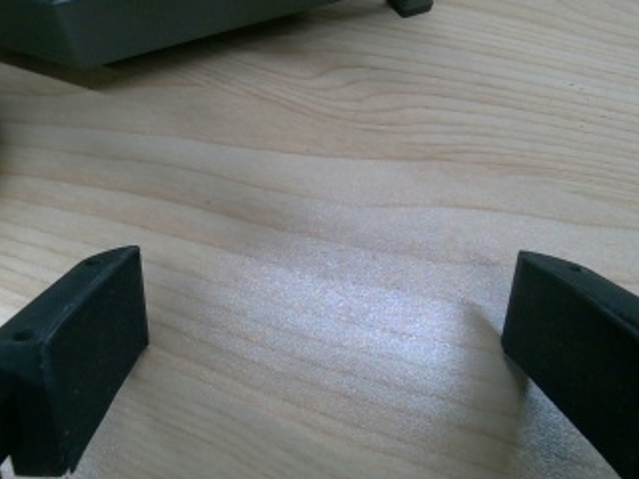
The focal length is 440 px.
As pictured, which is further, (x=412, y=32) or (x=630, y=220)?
(x=412, y=32)

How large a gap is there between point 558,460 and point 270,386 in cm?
4.8

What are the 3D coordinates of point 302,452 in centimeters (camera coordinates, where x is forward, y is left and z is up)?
(6.9, 0.3, -3.4)

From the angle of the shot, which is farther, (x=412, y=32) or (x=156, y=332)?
(x=412, y=32)

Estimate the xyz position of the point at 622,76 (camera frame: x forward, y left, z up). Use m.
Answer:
(0.118, -0.078, 0.042)

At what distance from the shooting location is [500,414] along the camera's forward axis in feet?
0.245

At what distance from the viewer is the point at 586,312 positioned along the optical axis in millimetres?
57

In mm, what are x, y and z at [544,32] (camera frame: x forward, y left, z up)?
(126, -62, 58)

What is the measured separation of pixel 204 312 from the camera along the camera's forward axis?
79 millimetres

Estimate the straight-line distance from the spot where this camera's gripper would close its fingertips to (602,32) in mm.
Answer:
103

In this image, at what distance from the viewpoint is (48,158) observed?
0.093 meters

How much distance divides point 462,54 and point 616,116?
0.040 metres

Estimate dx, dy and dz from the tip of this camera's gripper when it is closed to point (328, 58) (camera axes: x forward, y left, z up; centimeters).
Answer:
(0.2, -0.3, 5.4)

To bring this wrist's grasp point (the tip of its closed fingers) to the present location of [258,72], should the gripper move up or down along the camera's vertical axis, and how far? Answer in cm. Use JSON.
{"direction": "up", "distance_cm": 4.9}

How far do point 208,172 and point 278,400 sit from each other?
5.0cm

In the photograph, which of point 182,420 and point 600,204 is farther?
point 600,204

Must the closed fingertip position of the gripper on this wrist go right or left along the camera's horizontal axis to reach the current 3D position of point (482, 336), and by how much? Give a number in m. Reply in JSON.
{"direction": "right", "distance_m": 0.030}

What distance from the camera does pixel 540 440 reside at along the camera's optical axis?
0.073 meters

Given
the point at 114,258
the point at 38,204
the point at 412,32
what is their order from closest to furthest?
1. the point at 114,258
2. the point at 38,204
3. the point at 412,32

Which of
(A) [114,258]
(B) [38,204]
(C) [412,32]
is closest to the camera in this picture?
(A) [114,258]

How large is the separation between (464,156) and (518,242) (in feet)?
0.076

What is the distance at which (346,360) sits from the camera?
0.252 feet

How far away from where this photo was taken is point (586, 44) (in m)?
0.124

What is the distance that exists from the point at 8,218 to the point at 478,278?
96mm

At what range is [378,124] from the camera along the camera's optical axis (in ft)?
0.342

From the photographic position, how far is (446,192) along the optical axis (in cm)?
9.6

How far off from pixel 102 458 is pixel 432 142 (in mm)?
91
